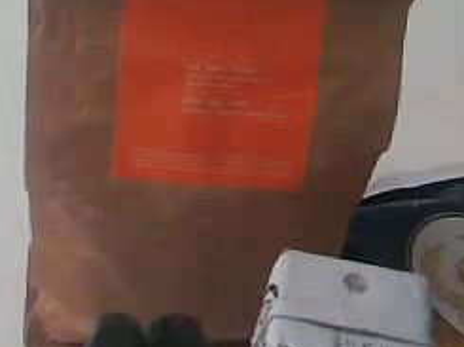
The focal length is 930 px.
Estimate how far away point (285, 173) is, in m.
0.314
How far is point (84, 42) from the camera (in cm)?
29.7
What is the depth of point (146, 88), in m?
0.302
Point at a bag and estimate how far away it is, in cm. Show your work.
Position in the image: (214, 82)
Edges: (27, 149), (378, 155)
Apparent span = √((378 - 27)² + (155 - 149)²) = 351 px
Real span ≈ 11.8 cm
Depth = focal length × real span / apparent span = 930 × 11.8 / 351 = 31.3 cm
